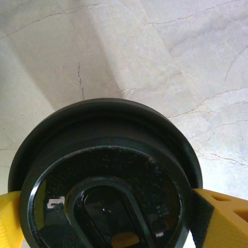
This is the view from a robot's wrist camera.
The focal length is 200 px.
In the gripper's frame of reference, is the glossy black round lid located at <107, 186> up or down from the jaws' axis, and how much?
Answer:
up: 1.5 cm
